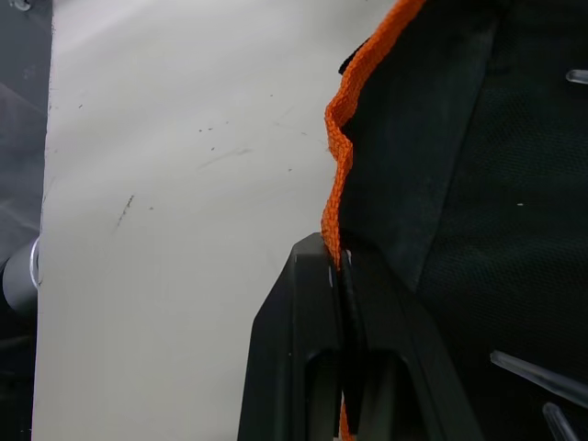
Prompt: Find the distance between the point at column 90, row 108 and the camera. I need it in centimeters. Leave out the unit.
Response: 18.7

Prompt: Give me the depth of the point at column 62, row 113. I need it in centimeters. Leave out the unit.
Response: 19.1

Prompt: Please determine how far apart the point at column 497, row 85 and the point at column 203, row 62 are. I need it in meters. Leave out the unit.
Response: 0.128

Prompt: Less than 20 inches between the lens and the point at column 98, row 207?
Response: Yep.

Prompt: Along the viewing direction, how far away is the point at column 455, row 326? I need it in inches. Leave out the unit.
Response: 3.6

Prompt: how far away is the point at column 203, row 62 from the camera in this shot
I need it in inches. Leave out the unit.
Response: 6.9

